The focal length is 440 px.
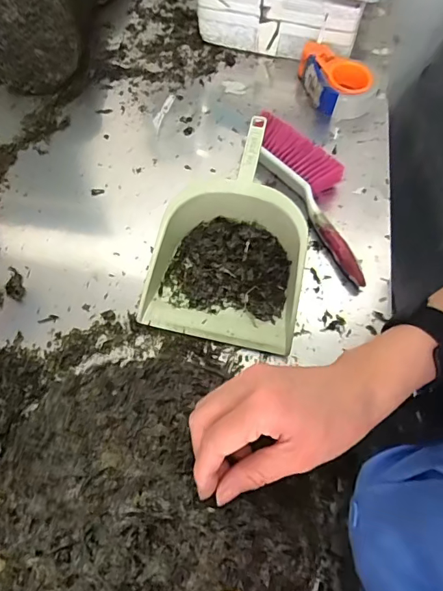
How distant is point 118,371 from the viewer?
344 millimetres

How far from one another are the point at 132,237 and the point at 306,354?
32.9 centimetres

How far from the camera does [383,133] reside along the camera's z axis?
2.799 ft

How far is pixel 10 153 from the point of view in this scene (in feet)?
2.656

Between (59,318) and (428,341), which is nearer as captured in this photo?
(428,341)

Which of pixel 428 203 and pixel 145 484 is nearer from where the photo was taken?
pixel 145 484

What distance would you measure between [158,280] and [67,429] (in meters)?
0.385

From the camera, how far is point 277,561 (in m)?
0.273

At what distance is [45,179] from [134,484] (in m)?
0.649

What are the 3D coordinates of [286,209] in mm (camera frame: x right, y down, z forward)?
(93, -125, 637)

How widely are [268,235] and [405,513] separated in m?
0.434

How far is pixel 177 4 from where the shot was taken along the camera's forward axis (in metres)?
1.033

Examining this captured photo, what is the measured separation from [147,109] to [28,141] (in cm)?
24.5

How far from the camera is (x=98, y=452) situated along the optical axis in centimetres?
29.4

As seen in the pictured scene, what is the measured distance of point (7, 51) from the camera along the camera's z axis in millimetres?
830

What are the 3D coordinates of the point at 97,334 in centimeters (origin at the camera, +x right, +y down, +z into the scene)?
(-18.3, 5.7, 64.3)

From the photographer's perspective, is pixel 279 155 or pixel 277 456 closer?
pixel 277 456

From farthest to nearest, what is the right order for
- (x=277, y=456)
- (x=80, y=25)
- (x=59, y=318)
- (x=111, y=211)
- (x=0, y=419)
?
(x=80, y=25), (x=111, y=211), (x=59, y=318), (x=0, y=419), (x=277, y=456)

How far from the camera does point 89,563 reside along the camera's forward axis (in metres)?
0.244

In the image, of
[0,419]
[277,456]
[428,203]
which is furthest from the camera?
[428,203]

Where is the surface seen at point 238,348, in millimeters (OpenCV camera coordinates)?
(23, 74, 631)

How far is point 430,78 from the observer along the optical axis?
125.3cm

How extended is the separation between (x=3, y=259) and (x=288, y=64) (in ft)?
2.407
